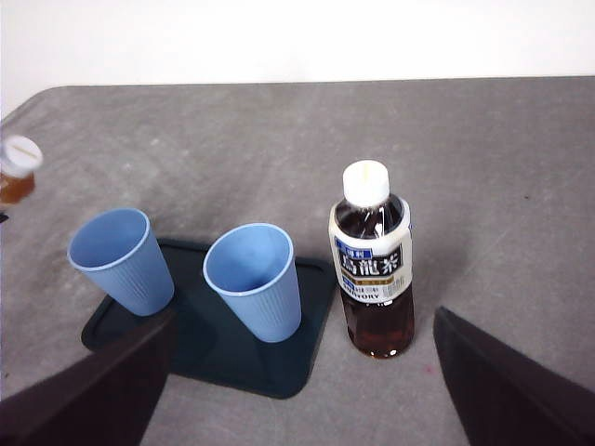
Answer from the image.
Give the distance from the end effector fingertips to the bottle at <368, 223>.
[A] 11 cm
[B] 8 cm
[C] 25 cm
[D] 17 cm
D
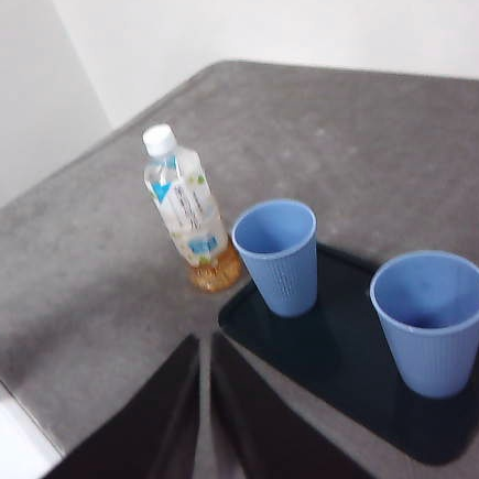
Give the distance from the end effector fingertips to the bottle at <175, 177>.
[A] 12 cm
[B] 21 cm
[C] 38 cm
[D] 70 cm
C
